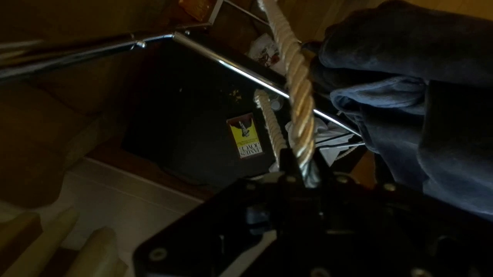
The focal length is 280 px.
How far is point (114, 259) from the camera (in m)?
0.931
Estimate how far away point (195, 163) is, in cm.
119.9
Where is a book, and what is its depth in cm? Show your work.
Pixel: (245, 136)
Edge pixels: (239, 116), (251, 156)
Apparent size = sqrt((251 - 239)^2 + (156 - 116)^2) = 42 px
True size ≈ 18.1 cm
Distance from the camera = focal length * true size / apparent size = 280 * 18.1 / 42 = 120.7 cm
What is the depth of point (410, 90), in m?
0.389
